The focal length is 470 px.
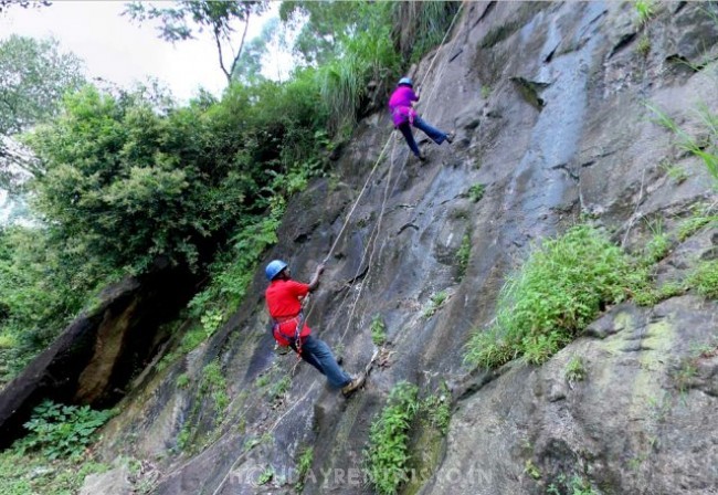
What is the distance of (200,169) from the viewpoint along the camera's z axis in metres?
10.0

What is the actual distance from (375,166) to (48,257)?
7048 millimetres

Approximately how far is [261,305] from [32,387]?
15.3 ft

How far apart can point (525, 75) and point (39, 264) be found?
10207mm

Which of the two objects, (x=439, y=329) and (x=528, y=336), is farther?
(x=439, y=329)

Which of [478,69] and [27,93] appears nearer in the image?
[478,69]

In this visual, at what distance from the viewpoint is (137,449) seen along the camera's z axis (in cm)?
759

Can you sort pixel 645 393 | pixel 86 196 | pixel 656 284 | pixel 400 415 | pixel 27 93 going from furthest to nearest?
pixel 27 93 > pixel 86 196 > pixel 400 415 > pixel 656 284 > pixel 645 393

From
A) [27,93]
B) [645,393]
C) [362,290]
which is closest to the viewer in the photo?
[645,393]

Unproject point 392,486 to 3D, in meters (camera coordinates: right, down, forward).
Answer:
(0.28, 1.99, 3.89)

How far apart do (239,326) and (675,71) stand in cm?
700

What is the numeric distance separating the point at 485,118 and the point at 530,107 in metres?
0.76

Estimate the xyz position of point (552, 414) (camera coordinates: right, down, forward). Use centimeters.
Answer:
(125, 108, 300)

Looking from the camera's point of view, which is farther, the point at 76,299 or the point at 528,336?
the point at 76,299

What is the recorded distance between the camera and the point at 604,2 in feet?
18.6

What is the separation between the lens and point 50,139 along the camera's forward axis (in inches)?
371

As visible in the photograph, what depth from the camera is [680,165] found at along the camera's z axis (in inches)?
148

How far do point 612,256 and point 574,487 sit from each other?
166 centimetres

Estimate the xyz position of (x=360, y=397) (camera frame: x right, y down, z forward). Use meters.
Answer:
(0.02, 1.58, 4.93)

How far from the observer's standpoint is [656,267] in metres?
3.24

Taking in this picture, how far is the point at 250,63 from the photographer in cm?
1873

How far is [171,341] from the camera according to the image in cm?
939

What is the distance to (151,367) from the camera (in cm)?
923
